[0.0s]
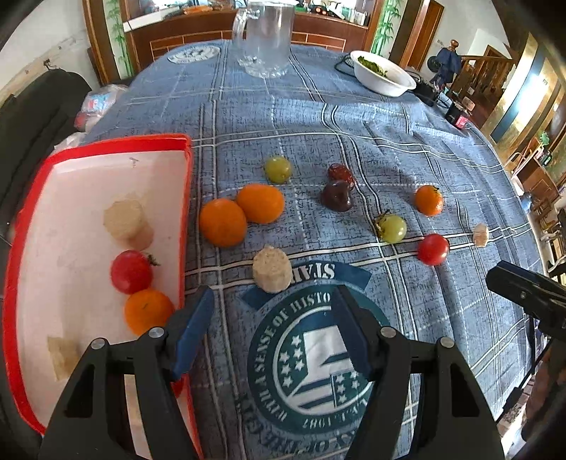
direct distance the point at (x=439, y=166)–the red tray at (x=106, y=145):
438 mm.
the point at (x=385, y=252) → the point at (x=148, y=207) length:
218 mm.
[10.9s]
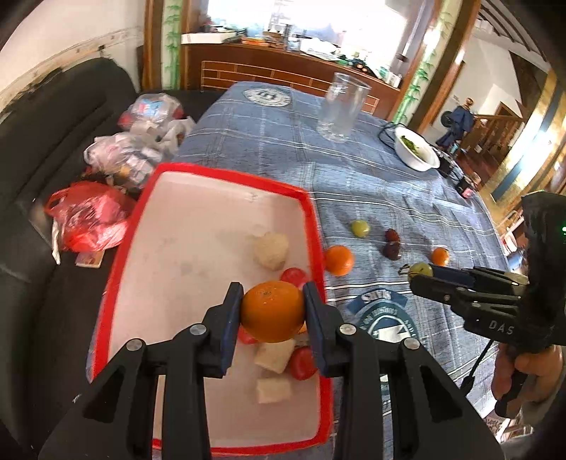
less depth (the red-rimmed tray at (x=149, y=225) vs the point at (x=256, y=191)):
The red-rimmed tray at (x=149, y=225).
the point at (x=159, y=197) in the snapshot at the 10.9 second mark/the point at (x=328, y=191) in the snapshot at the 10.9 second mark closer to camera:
The point at (x=159, y=197) in the snapshot at the 10.9 second mark.
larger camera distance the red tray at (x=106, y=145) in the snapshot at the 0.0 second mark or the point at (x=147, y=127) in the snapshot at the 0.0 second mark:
The point at (x=147, y=127) in the snapshot at the 0.0 second mark.
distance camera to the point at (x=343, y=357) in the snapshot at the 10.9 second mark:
66 mm.
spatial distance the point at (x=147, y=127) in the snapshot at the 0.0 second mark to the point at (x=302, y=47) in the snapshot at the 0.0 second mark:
474 mm.
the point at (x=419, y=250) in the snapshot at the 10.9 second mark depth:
308 mm.
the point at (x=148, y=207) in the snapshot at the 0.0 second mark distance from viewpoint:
174 mm.
